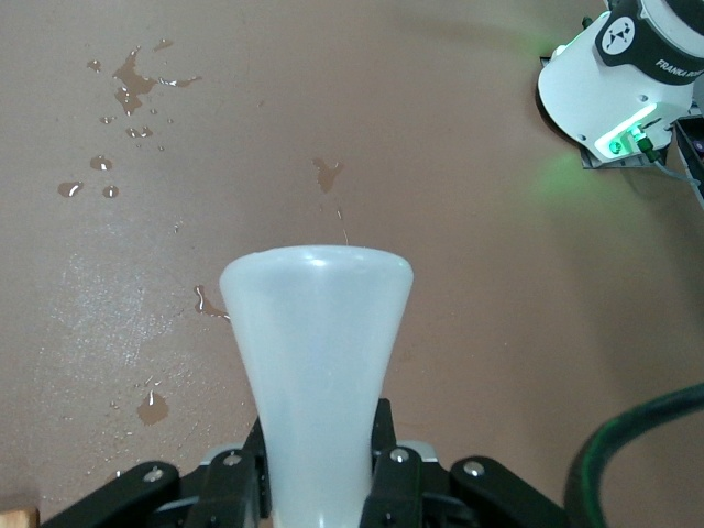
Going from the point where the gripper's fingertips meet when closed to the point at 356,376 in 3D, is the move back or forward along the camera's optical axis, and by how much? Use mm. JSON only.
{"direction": "back", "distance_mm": 36}

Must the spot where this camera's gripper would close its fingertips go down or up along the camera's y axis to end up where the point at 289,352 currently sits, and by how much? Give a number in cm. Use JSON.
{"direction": "up", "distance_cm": 3.4}

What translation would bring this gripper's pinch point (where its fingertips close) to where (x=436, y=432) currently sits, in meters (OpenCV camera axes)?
(0.083, 0.089, 0.213)

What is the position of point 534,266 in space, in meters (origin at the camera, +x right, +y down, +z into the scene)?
(0.202, 0.001, 0.477)

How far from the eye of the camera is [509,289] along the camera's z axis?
456 mm

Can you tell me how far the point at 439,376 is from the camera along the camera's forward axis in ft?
1.299

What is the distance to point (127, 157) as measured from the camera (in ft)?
1.229

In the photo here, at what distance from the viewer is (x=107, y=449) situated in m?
0.298

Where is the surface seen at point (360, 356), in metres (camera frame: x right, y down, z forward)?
(0.002, 0.027, 0.128)

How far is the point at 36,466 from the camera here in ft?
0.930

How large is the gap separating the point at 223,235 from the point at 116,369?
13.6 cm

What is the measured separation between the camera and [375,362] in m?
0.130

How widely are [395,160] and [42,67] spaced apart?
342 millimetres

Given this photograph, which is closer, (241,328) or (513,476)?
(513,476)

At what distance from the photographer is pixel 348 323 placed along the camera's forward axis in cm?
12.7

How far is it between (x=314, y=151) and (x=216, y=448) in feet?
0.948

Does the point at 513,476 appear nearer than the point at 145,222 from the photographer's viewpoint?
Yes

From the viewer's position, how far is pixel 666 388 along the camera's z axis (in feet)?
1.561

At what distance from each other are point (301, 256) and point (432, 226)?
0.341 metres

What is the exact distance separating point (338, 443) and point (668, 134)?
70.9cm

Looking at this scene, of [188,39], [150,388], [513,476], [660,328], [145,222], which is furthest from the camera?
[660,328]

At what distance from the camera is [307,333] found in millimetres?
126

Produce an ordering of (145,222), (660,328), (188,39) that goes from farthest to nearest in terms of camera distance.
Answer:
(660,328) > (188,39) > (145,222)

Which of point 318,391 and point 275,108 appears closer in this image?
point 318,391

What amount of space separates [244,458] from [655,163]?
635 millimetres

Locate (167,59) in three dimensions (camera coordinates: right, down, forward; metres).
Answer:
(-0.186, -0.205, 0.421)

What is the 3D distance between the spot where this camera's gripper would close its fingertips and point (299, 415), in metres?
0.041
